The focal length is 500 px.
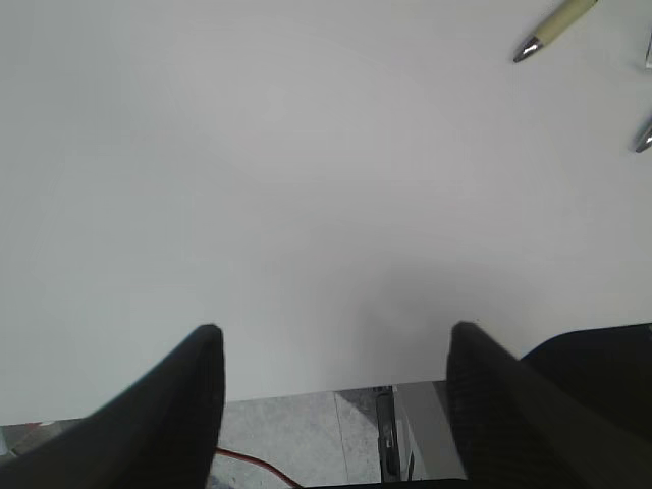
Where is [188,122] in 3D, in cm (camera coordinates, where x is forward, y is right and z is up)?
(31.9, -8.7, 6.7)

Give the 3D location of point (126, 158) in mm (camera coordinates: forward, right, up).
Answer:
(324, -128, 45)

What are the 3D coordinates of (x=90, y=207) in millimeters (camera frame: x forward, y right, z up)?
(330, -154, 14)

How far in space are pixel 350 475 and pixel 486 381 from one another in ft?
4.35

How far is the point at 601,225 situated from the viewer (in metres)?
0.32

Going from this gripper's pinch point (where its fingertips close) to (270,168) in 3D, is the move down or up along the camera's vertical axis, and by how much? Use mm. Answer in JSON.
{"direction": "up", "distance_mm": 70}

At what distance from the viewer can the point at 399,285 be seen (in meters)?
0.33

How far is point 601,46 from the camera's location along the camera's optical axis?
0.989 feet

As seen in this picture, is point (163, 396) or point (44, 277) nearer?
point (163, 396)

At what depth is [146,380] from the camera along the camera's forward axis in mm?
92

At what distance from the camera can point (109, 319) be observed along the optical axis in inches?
13.38

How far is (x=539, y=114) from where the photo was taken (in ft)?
1.01

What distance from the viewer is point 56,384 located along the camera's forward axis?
0.35 meters

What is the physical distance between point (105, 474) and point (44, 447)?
15 mm

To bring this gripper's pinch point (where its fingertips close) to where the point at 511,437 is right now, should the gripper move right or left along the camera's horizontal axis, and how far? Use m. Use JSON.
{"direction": "right", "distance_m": 0.028}

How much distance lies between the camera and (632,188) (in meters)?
0.31

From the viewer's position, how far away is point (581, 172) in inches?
12.27

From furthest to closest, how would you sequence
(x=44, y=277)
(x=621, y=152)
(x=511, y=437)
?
1. (x=44, y=277)
2. (x=621, y=152)
3. (x=511, y=437)

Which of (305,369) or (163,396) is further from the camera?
(305,369)

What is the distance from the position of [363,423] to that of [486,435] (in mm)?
1245

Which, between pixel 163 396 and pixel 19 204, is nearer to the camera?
pixel 163 396

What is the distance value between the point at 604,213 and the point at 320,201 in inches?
6.97

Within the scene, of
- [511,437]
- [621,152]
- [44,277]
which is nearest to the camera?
[511,437]

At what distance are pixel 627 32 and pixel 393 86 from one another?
140 mm

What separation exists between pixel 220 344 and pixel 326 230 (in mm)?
211

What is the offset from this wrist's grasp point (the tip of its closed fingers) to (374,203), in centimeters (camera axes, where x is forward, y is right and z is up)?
(19.9, 2.8, 4.8)

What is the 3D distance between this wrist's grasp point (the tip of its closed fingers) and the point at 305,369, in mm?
227
